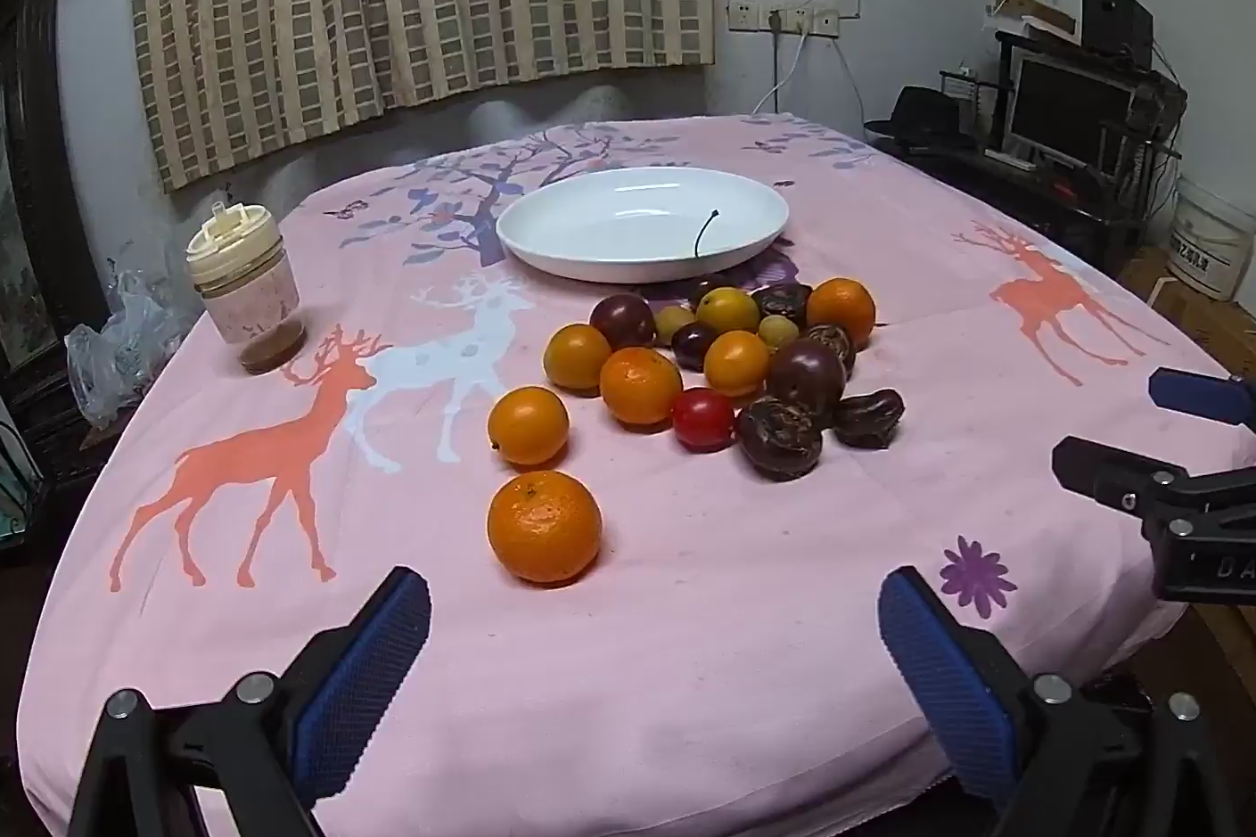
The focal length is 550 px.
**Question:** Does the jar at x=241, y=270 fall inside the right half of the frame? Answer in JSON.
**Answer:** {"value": "no"}

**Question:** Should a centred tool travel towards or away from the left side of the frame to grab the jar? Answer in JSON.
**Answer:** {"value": "towards"}

